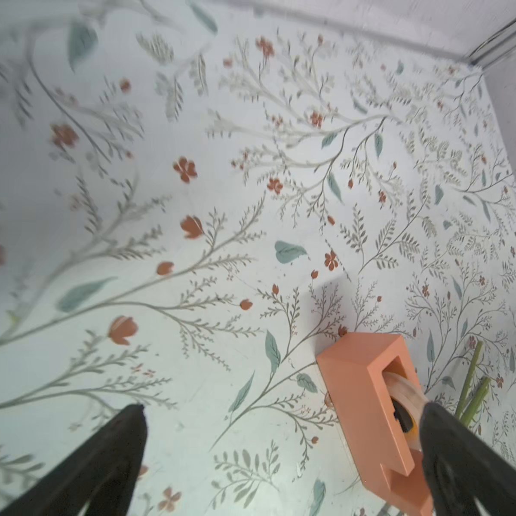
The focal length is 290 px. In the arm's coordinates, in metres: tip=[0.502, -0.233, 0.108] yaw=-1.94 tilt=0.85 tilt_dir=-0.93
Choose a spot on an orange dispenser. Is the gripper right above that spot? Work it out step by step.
Orange dispenser: pixel (363, 355)
Spot straight below the gripper: (205, 373)
Offset right in the image ~ 0.101 m
Offset up in the image ~ 0.008 m
Image right, in the arm's axes = (cos(yaw), sin(yaw)) = (cos(-1.94), sin(-1.94)) = (-0.361, -0.933)
Image up, in the arm's axes = (-sin(yaw), cos(yaw)) = (0.933, -0.361)
Move = offset right * image right + offset up * image up = 0.101 * (-0.361, -0.933) + 0.008 * (0.933, -0.361) = (-0.029, -0.097) m
New position = tip + move = (0.502, -0.233) + (-0.029, -0.097) = (0.473, -0.330) m
Length of the move = sqrt((-0.029)**2 + (-0.097)**2) = 0.101 m
Lined up (within 0.02 m)? 0.101 >= 0.02, so no
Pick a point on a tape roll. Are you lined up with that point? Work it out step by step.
Tape roll: pixel (406, 393)
Spot straight below the gripper: (205, 373)
Offset right in the image ~ 0.121 m
Offset up in the image ~ -0.014 m
Image right, in the arm's axes = (cos(yaw), sin(yaw)) = (cos(-1.94), sin(-1.94)) = (-0.361, -0.933)
Image up, in the arm's axes = (-sin(yaw), cos(yaw)) = (0.933, -0.361)
Move = offset right * image right + offset up * image up = 0.121 * (-0.361, -0.933) + (-0.014) * (0.933, -0.361) = (-0.057, -0.108) m
New position = tip + move = (0.502, -0.233) + (-0.057, -0.108) = (0.445, -0.341) m
Length of the move = sqrt((-0.057)**2 + (-0.108)**2) = 0.122 m
Lined up (within 0.02 m)? 0.122 >= 0.02, so no
